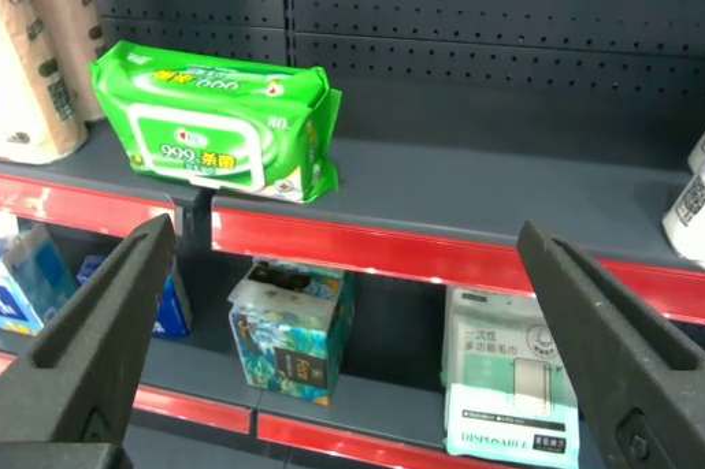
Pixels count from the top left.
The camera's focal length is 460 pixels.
**Question:** Roughly how long would you say the green wipes pack is, in m? Answer in a sentence.
**Answer:** It's 0.191 m long.

**Question:** How wide is the green wipes pack, for grasping purposes, in m? Tell me briefly.
**Answer:** The green wipes pack: about 0.108 m.

